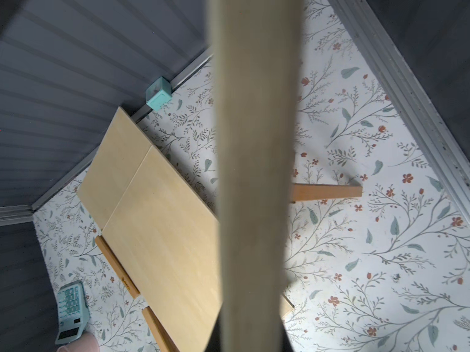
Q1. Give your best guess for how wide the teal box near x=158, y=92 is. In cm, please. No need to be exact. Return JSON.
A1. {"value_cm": 7}

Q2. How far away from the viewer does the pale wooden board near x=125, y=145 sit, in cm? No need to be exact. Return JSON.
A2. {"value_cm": 52}

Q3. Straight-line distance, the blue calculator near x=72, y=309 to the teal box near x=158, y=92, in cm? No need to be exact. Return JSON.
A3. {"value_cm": 68}

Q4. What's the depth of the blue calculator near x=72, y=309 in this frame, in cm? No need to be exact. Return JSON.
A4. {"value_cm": 65}

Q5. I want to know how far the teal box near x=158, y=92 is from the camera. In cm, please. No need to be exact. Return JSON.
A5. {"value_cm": 51}

